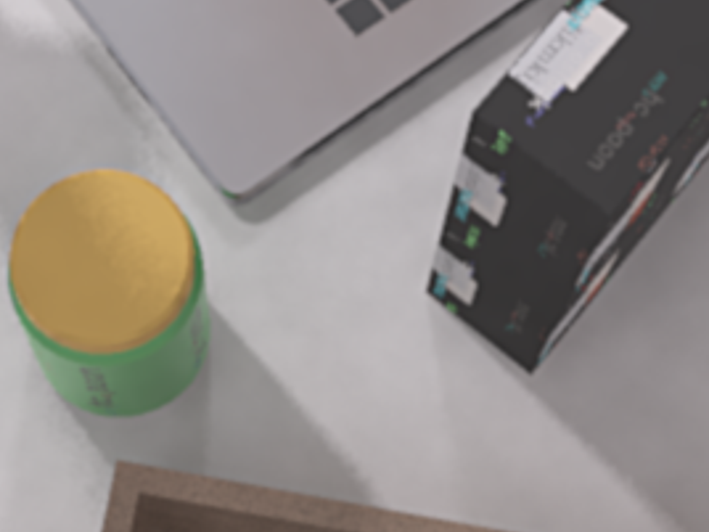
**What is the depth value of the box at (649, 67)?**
630 millimetres

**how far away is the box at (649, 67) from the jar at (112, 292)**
211 millimetres

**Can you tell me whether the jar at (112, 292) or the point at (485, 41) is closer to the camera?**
The jar at (112, 292)

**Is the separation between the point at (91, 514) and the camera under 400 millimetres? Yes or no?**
No

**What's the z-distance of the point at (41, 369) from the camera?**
802 millimetres

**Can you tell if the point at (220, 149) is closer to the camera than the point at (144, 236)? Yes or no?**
No

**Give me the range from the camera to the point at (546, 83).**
627 millimetres

